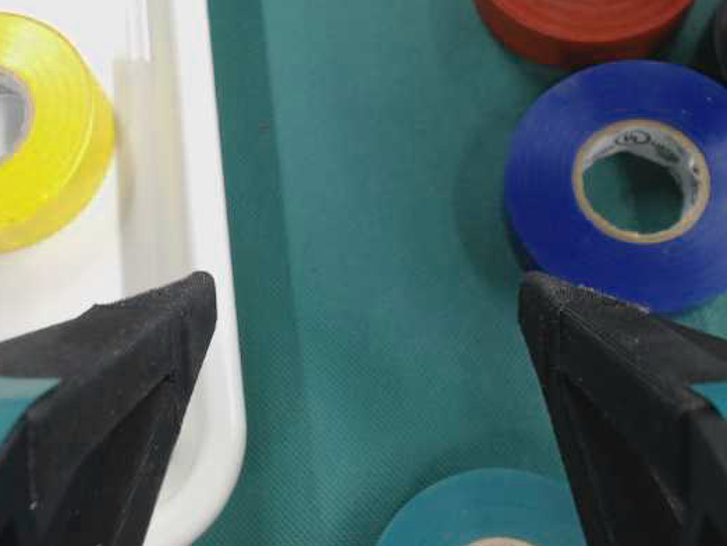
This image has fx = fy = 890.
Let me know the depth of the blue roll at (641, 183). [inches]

10.7 inches.

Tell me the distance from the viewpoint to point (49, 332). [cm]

12.6 centimeters.

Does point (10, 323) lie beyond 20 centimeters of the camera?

Yes.

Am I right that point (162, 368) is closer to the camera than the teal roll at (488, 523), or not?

Yes.

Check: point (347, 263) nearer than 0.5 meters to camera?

Yes.

